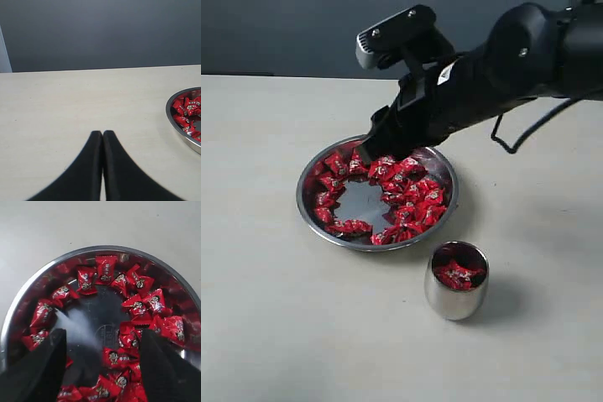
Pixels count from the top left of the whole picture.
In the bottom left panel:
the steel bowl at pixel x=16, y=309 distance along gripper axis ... 12 centimetres
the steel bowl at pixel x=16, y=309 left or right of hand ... left
